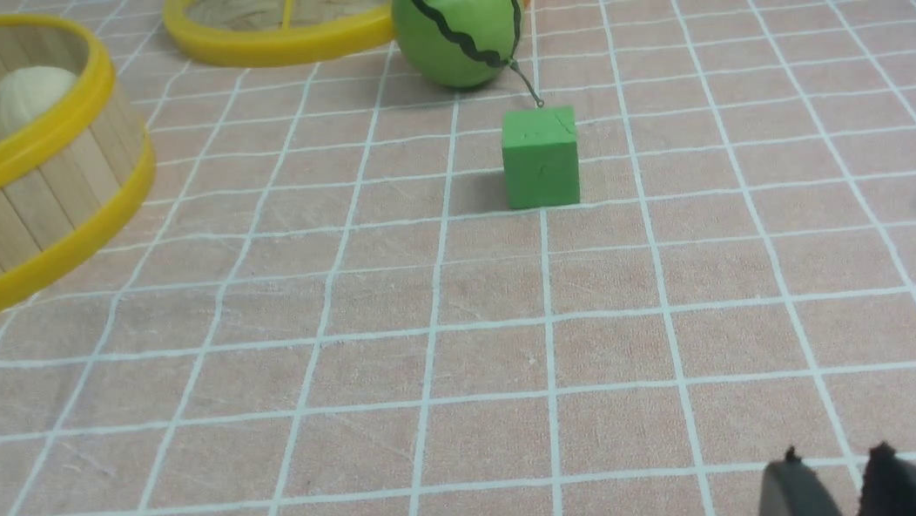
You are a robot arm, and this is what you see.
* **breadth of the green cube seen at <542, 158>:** 3 centimeters.
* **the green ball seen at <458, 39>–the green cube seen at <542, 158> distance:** 12 centimeters.
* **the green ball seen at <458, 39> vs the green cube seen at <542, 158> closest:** The green cube.
